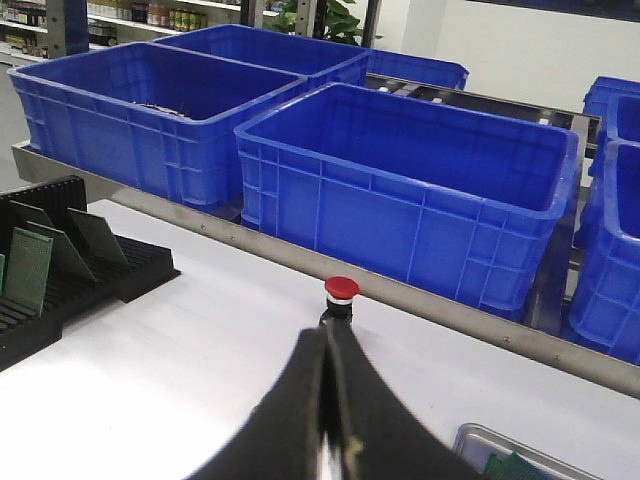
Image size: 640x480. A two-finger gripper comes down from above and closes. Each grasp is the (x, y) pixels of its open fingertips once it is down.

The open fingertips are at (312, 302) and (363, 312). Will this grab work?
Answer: Yes

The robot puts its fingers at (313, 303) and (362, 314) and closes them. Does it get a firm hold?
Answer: Yes

